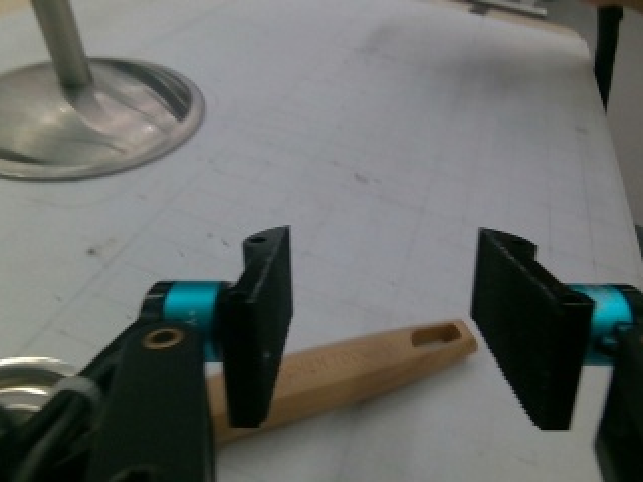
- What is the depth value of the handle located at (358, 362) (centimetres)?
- 15.5 centimetres
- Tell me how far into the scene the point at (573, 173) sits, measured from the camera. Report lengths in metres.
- 0.286 metres
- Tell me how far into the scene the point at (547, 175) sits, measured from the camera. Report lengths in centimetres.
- 28.2 centimetres
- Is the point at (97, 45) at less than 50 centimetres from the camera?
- Yes
